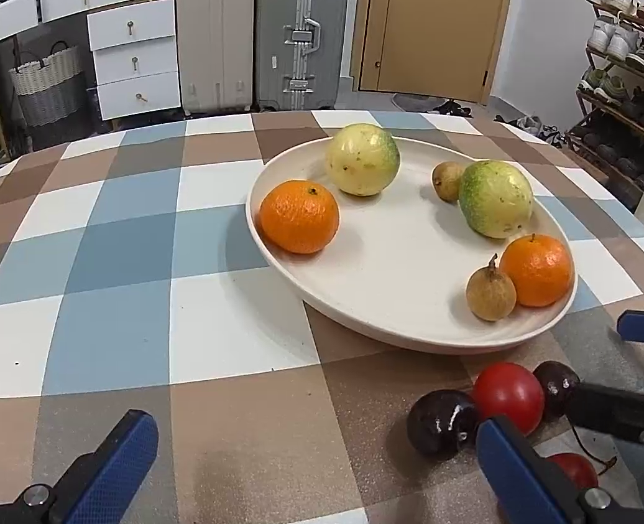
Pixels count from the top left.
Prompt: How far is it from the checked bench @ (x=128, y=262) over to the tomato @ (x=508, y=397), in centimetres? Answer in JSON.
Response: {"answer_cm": 20.2}

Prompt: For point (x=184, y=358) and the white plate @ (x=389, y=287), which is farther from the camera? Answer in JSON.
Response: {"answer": "white plate @ (x=389, y=287)"}

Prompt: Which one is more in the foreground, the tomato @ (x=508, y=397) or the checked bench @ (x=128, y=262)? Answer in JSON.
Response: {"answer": "tomato"}

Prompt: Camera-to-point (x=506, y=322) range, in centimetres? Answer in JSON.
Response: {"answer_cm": 17.9}

